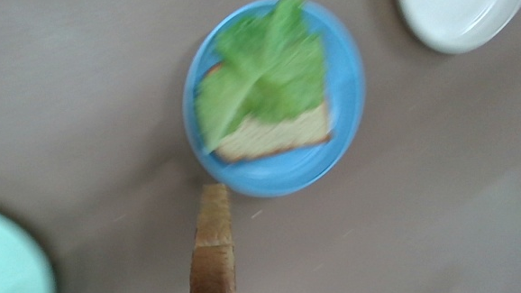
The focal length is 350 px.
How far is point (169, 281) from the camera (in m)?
0.412
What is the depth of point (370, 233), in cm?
48.1
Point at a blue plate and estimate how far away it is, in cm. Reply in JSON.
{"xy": [281, 174], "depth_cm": 39.8}
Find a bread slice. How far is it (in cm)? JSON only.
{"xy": [213, 289], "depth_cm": 13.6}
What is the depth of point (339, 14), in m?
0.375
